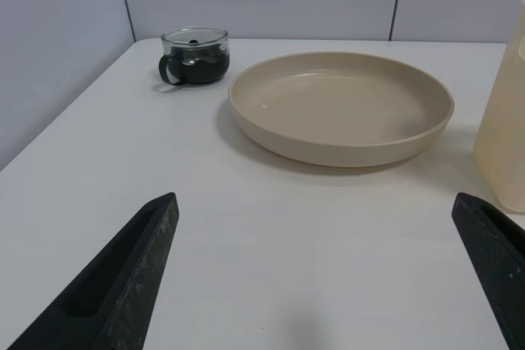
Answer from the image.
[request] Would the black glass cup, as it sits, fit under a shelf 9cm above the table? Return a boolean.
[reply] true
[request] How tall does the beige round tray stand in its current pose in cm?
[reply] 3.1
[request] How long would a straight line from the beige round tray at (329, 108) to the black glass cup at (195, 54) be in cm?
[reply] 15.8
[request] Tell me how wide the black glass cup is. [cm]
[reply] 7.5
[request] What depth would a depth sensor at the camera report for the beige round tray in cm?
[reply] 38.5
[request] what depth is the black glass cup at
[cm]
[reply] 40.8
